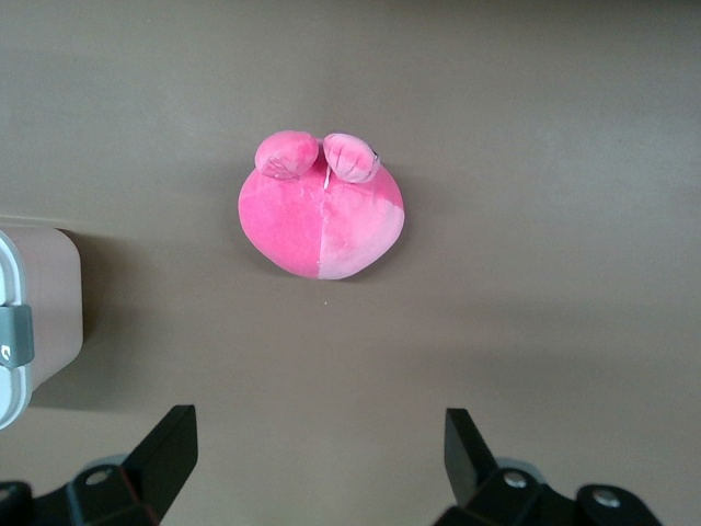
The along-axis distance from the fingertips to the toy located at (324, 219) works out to 264 mm.
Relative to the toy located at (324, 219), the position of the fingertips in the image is lower.
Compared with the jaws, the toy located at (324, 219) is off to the left.
